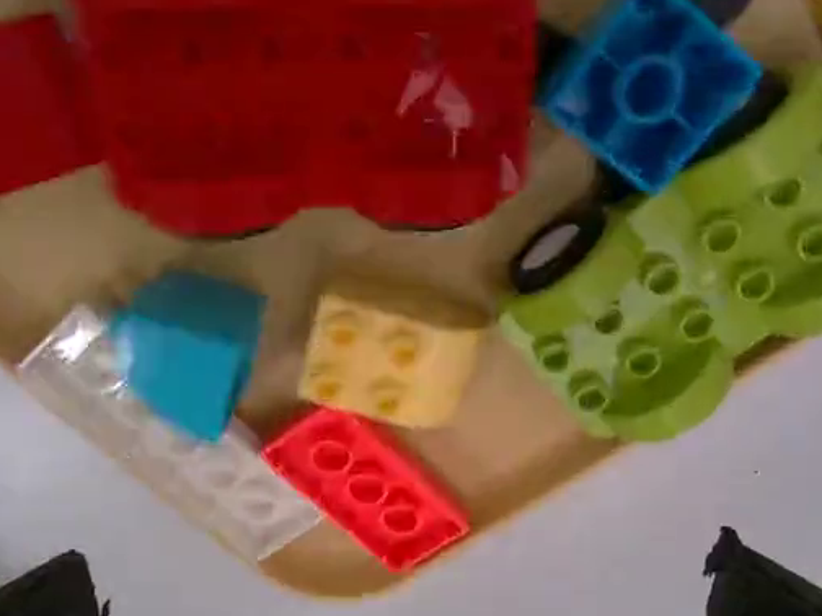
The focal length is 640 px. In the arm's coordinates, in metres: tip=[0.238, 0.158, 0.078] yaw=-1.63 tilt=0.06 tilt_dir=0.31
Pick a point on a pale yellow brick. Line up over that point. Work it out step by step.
Pale yellow brick: at (387, 360)
Going straight down, the gripper lands at: (410, 357)
Error right in the image: about -0.007 m
Error up in the image: about 0.000 m
Image right, in the arm's axes = (cos(yaw), sin(yaw)) = (cos(-1.63), sin(-1.63)) = (-0.059, -0.998)
Image up, in the arm's axes = (-sin(yaw), cos(yaw)) = (0.998, -0.059)
Move = error right * image right + error up * image up = -0.007 * (-0.059, -0.998) + 0.000 * (0.998, -0.059) = (0.000, 0.007) m
New position = tip + move = (0.238, 0.158) + (0.000, 0.007) = (0.238, 0.165) m
Length of the move = sqrt(0.000^2 + 0.007^2) = 0.007 m
Lined up already (within 0.02 m)? 0.007 < 0.02, so yes
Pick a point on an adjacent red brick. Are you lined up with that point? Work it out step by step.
Adjacent red brick: at (364, 488)
Going straight down, the gripper lands at: (410, 357)
Error right in the image: about -0.015 m
Error up in the image: about -0.050 m
Image right, in the arm's axes = (cos(yaw), sin(yaw)) = (cos(-1.63), sin(-1.63)) = (-0.059, -0.998)
Image up, in the arm's axes = (-sin(yaw), cos(yaw)) = (0.998, -0.059)
Move = error right * image right + error up * image up = -0.015 * (-0.059, -0.998) + (-0.050) * (0.998, -0.059) = (-0.049, 0.018) m
New position = tip + move = (0.238, 0.158) + (-0.049, 0.018) = (0.189, 0.176) m
Length of the move = sqrt((-0.049)^2 + 0.018^2) = 0.052 m
Lined up (within 0.02 m)? 0.052 >= 0.02, so no
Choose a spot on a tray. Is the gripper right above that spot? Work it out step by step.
Tray: at (511, 444)
Going straight down, the gripper lands at: (410, 357)
Error right in the image: about 0.032 m
Error up in the image: about -0.041 m
Image right, in the arm's axes = (cos(yaw), sin(yaw)) = (cos(-1.63), sin(-1.63)) = (-0.059, -0.998)
Image up, in the arm's axes = (-sin(yaw), cos(yaw)) = (0.998, -0.059)
Move = error right * image right + error up * image up = 0.032 * (-0.059, -0.998) + (-0.041) * (0.998, -0.059) = (-0.043, -0.030) m
New position = tip + move = (0.238, 0.158) + (-0.043, -0.030) = (0.195, 0.128) m
Length of the move = sqrt((-0.043)^2 + (-0.030)^2) = 0.052 m
Lined up (within 0.02 m)? 0.052 >= 0.02, so no
